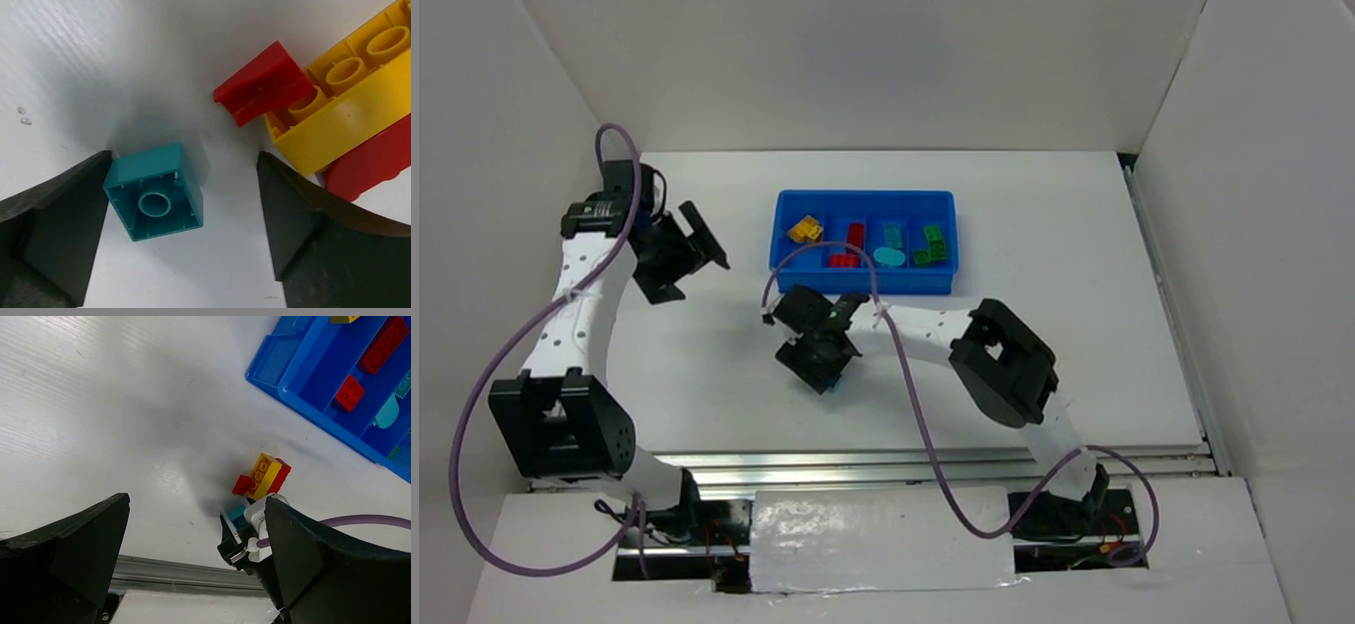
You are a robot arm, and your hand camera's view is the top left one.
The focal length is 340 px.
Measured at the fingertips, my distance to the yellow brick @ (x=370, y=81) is 8 cm.
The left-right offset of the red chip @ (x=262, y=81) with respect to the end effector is 3 cm right.
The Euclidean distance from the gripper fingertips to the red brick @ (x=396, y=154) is 8 cm.
